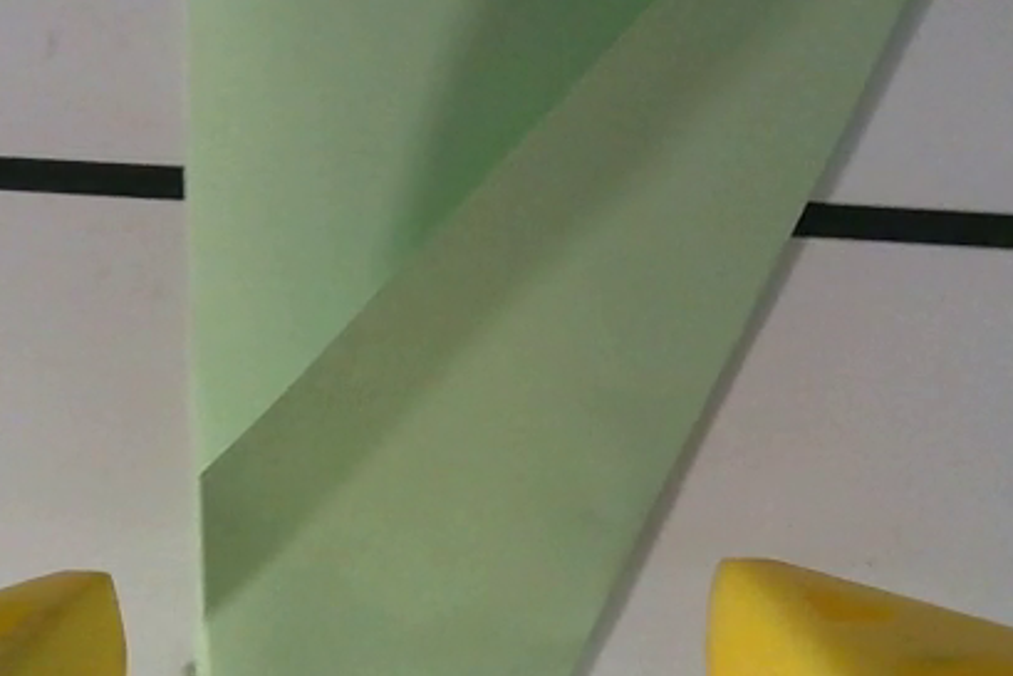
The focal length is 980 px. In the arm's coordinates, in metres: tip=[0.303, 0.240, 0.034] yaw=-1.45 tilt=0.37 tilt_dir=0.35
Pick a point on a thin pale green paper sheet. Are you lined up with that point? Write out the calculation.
Thin pale green paper sheet: pixel (442, 442)
Spot straight below the gripper: (422, 548)
Offset right in the picture ≈ 0.003 m
Offset up in the picture ≈ 0.013 m
Picture right, in the arm's axes = (cos(yaw), sin(yaw)) = (cos(-1.45), sin(-1.45)) = (0.121, -0.993)
Picture up, in the arm's axes = (-sin(yaw), cos(yaw)) = (0.993, 0.121)
Move = offset right × picture right + offset up × picture up = 0.003 × (0.121, -0.993) + 0.013 × (0.993, 0.121) = (0.013, -0.001) m
Goal = tip + move = (0.303, 0.240) + (0.013, -0.001) = (0.316, 0.239) m
Length of the move = √(0.013² + (-0.001)²) = 0.013 m
Lined up (within 0.02 m)? 0.013 < 0.02, so yes
